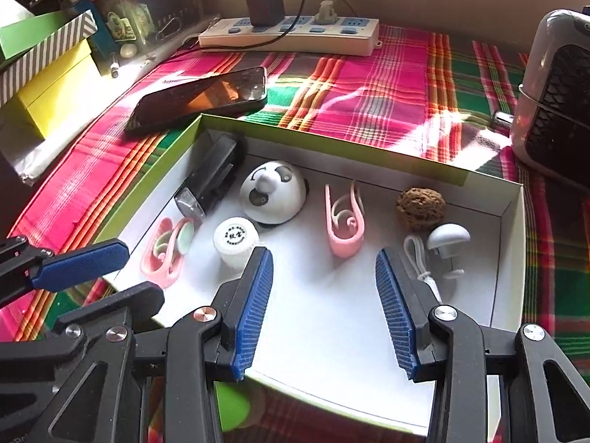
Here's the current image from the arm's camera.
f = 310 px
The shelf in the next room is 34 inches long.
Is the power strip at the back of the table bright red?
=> No, the power strip at the back is white, not red.
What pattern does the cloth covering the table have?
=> The cloth has a colourful plaid pattern.
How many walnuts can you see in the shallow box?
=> I can see one walnut in the box.
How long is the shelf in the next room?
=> The shelf in the next room is 34 inches long.
